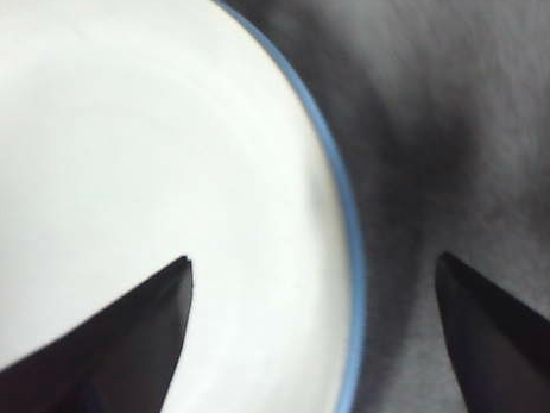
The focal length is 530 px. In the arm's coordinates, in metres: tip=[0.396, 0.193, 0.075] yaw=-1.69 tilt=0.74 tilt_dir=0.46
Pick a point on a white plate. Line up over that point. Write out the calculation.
White plate: pixel (101, 157)
Spot straight below the gripper: (343, 272)
Error right in the picture ≈ -0.099 m
Error up in the picture ≈ 0.039 m
Picture right, in the arm's axes = (cos(yaw), sin(yaw)) = (cos(-1.69), sin(-1.69)) = (-0.119, -0.993)
Picture up, in the arm's axes = (-sin(yaw), cos(yaw)) = (0.993, -0.119)
Move = error right × picture right + error up × picture up = -0.099 × (-0.119, -0.993) + 0.039 × (0.993, -0.119) = (0.051, 0.094) m
Target = tip + move = (0.396, 0.193) + (0.051, 0.094) = (0.447, 0.287) m
Distance to move = √(0.051² + 0.094²) = 0.107 m
Lined up before moving (within 0.02 m)? 0.107 ≥ 0.02, so no
